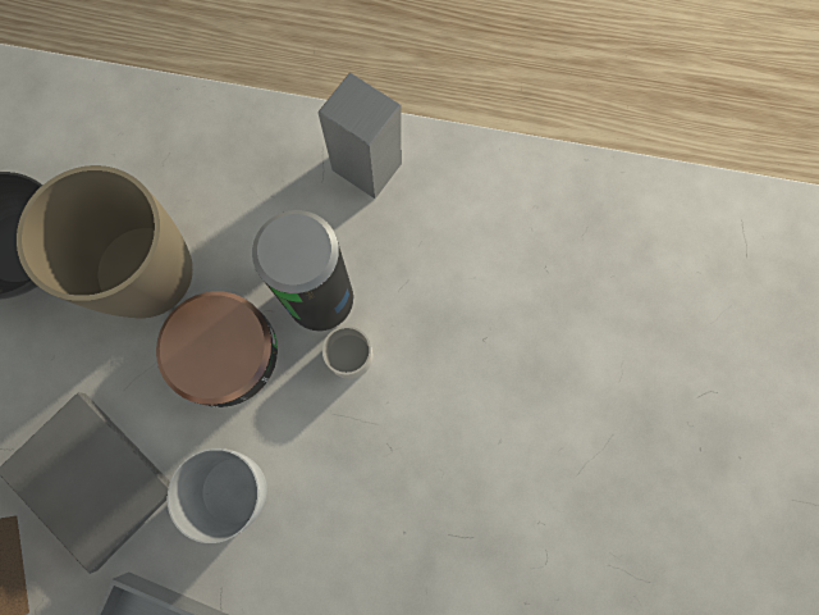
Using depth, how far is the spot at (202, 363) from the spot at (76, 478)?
12.6 centimetres
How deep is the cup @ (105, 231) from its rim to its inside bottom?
9.4 centimetres
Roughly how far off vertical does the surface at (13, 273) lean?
90°
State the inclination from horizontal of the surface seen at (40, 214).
89°
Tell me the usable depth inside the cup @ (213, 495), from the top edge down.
5.6 centimetres
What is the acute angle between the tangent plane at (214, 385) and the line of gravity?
90°
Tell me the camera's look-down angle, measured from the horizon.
77°
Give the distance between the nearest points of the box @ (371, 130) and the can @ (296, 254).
6.9 centimetres
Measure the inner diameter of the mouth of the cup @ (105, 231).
8.7 centimetres
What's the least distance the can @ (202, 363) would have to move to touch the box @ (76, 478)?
5.3 centimetres
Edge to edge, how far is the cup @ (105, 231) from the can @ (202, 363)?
0.9 centimetres
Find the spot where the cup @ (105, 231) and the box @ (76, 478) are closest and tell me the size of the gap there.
6.4 centimetres
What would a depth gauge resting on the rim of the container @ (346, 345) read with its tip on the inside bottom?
2.9 centimetres
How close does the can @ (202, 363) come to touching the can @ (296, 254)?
1.7 centimetres
